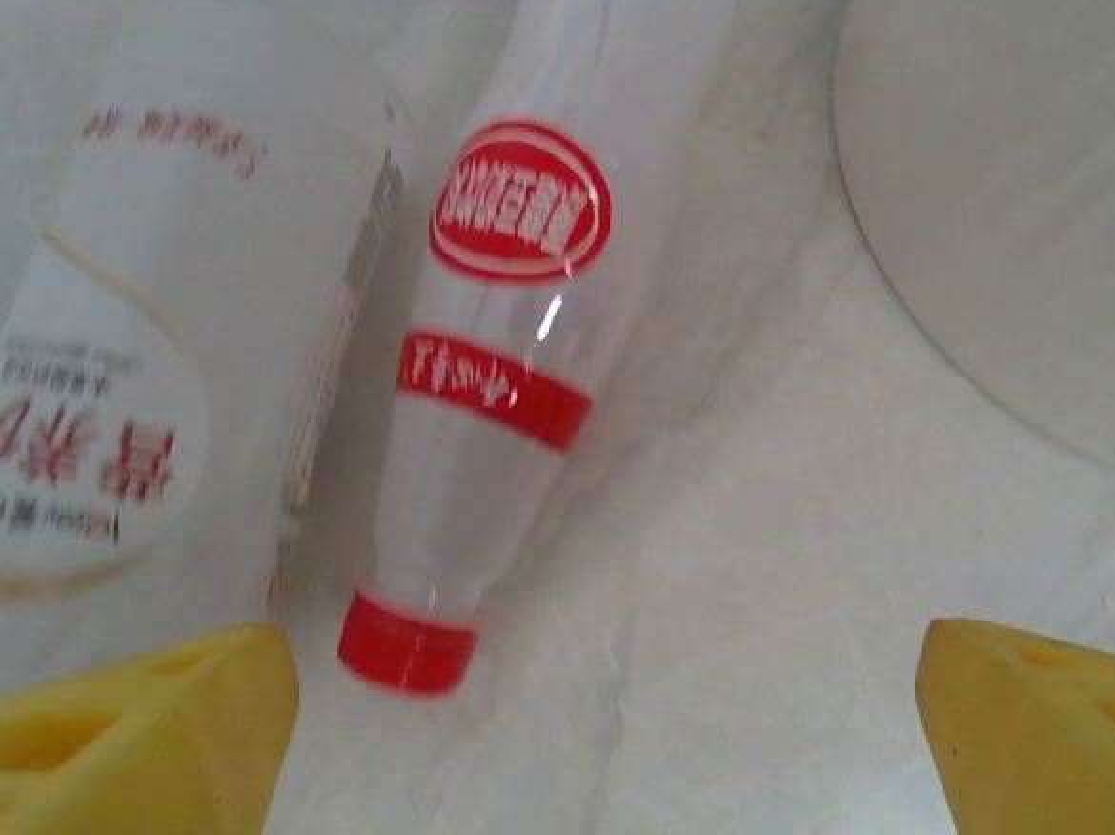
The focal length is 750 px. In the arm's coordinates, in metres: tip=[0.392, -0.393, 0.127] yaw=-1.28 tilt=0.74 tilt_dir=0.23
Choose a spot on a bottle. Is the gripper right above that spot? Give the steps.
Bottle: pixel (561, 191)
Going straight down, the gripper lands at: (584, 629)
Gap right in the image ≈ -0.006 m
Gap up in the image ≈ 0.088 m
Image right, in the arm's axes = (cos(yaw), sin(yaw)) = (cos(-1.28), sin(-1.28)) = (0.287, -0.958)
Image up, in the arm's axes = (-sin(yaw), cos(yaw)) = (0.958, 0.287)
Move = gap right × image right + gap up × image up = -0.006 × (0.287, -0.958) + 0.088 × (0.958, 0.287) = (0.083, 0.031) m
Target = tip + move = (0.392, -0.393) + (0.083, 0.031) = (0.475, -0.362) m
Length of the move = √(0.083² + 0.031²) = 0.089 m
Lined up (within 0.02 m)? 0.089 ≥ 0.02, so no
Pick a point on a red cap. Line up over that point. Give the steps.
Red cap: pixel (408, 654)
Going straight down, the gripper lands at: (584, 629)
Gap right in the image ≈ -0.038 m
Gap up in the image ≈ -0.004 m
Image right, in the arm's axes = (cos(yaw), sin(yaw)) = (cos(-1.28), sin(-1.28)) = (0.287, -0.958)
Image up, in the arm's axes = (-sin(yaw), cos(yaw)) = (0.958, 0.287)
Move = gap right × image right + gap up × image up = -0.038 × (0.287, -0.958) + (-0.004) × (0.958, 0.287) = (-0.015, 0.035) m
Target = tip + move = (0.392, -0.393) + (-0.015, 0.035) = (0.377, -0.358) m
Length of the move = √((-0.015)² + 0.035²) = 0.038 m
Lined up before the move (within 0.02 m)? 0.038 ≥ 0.02, so no
